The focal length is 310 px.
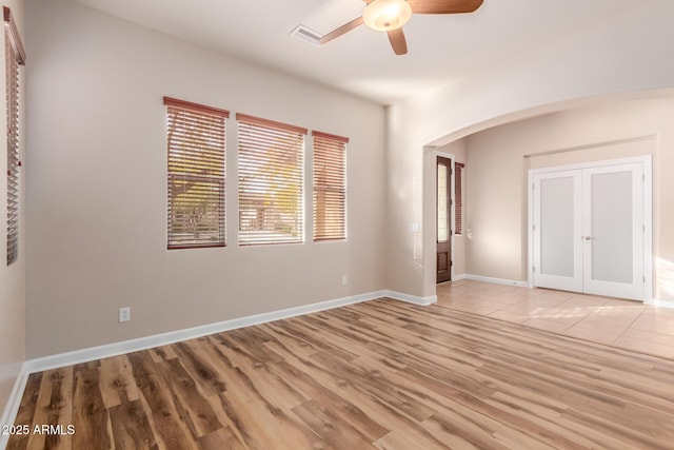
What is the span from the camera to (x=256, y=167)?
3.96 metres

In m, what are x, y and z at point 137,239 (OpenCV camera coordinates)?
(-1.99, 0.15, 3.13)

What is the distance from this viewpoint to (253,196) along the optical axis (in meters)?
3.93

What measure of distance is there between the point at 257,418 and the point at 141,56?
11.5 feet

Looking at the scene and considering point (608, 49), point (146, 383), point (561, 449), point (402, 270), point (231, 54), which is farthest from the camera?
point (402, 270)

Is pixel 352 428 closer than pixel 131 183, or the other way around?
pixel 352 428

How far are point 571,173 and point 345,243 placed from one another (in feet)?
14.1

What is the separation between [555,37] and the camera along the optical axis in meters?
3.29

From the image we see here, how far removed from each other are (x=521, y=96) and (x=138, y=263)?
453 cm

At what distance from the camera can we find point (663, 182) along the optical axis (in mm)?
4660

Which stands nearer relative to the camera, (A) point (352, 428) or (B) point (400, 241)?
(A) point (352, 428)

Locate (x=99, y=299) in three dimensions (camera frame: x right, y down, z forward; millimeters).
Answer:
(-2227, 701, 2941)

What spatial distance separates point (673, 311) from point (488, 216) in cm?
311

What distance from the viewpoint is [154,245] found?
3225 millimetres

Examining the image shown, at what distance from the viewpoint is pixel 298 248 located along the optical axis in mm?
4359

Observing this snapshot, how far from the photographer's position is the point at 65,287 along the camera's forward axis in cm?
280

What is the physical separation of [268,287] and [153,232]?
1491 mm

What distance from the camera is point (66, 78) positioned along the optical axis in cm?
281

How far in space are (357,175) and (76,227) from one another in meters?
3.59

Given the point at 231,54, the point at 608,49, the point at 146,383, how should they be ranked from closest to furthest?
the point at 146,383, the point at 608,49, the point at 231,54

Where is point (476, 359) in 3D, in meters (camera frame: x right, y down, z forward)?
(1.29, 1.25, 2.91)

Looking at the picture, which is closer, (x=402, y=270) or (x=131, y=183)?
(x=131, y=183)

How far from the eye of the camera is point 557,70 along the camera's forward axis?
10.9 feet
